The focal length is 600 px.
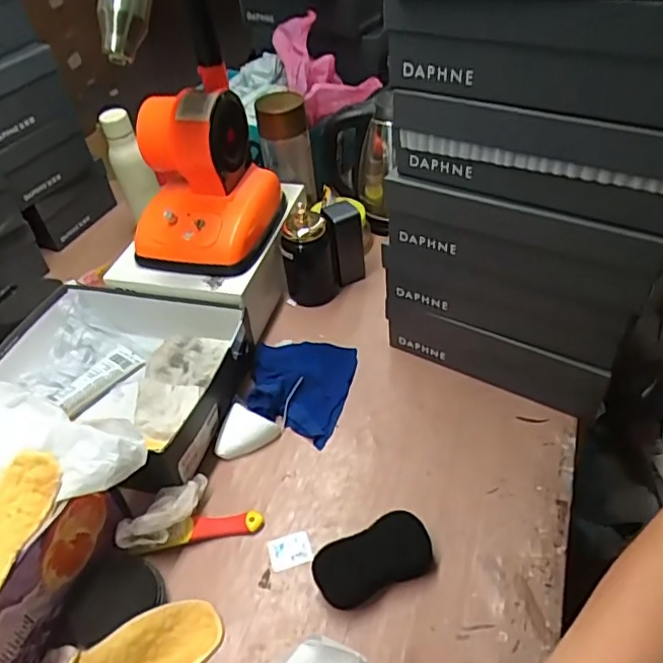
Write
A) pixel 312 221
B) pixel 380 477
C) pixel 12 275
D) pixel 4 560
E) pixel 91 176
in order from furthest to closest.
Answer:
pixel 91 176, pixel 12 275, pixel 312 221, pixel 380 477, pixel 4 560

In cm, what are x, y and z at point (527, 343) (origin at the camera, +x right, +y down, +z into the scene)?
(24.0, 1.4, 73.2)

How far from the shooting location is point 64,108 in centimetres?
101.1

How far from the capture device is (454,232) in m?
0.673

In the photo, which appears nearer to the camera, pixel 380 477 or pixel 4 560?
pixel 4 560

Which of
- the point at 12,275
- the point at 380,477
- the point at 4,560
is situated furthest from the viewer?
the point at 12,275

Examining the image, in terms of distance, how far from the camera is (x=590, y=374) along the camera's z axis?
0.709m

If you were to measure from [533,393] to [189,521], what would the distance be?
17.97 inches

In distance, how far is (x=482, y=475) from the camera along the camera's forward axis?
28.38 inches

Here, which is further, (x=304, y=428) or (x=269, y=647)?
(x=304, y=428)

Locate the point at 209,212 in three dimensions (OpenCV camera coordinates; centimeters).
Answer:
(-17.4, -17.0, 85.5)

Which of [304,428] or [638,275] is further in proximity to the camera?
[304,428]

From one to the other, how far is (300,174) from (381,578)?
2.222ft

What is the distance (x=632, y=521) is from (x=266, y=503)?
0.661 meters

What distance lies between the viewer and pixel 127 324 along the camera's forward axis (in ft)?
3.014

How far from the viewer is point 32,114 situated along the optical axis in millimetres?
961

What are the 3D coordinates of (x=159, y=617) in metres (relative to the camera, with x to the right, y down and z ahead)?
(-0.172, 0.286, 0.600)

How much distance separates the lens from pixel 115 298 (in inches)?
34.55

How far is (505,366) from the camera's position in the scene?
0.778 metres

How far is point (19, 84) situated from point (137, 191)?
237mm

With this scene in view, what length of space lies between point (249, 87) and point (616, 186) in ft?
2.744

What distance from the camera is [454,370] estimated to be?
83.3cm

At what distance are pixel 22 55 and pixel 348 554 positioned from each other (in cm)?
89.3
